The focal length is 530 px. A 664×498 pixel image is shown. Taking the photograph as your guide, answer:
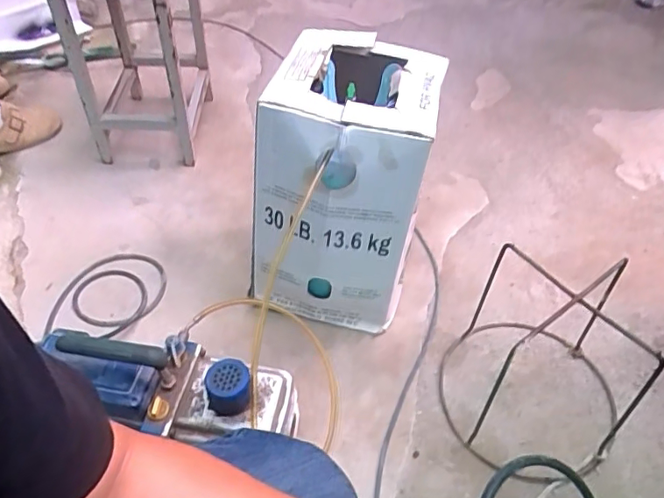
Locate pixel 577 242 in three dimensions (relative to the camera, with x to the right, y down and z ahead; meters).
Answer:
(0.504, -0.013, 1.079)

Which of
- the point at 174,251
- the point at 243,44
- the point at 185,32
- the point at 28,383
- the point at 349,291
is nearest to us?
the point at 28,383

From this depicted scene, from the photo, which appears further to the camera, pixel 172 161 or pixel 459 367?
pixel 172 161

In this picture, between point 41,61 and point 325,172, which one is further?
point 41,61

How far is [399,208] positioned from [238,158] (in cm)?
56.9

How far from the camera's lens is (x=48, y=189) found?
1.142 metres

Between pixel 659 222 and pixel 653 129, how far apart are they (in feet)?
1.204

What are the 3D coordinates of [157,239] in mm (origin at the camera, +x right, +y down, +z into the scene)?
(-361, -19, 1086)

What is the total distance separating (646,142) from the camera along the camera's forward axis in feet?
4.287

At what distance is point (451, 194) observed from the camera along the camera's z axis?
1.241m

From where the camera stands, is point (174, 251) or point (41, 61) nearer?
point (174, 251)

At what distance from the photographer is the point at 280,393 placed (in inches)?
27.06

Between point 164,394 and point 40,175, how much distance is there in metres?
0.736

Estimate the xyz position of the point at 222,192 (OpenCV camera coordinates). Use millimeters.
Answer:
(-245, -126, 1171)

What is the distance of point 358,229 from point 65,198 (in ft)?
2.401

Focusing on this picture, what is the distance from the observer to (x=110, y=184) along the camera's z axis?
117.7 centimetres

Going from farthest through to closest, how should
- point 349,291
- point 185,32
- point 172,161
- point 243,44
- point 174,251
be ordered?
point 243,44 > point 185,32 > point 172,161 > point 174,251 > point 349,291

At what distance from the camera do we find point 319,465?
498 mm

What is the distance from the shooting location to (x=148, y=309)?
3.117 ft

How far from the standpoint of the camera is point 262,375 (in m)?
0.689

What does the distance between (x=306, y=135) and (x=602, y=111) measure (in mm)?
989

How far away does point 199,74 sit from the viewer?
4.102ft

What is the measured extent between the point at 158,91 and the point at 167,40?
12.08 inches
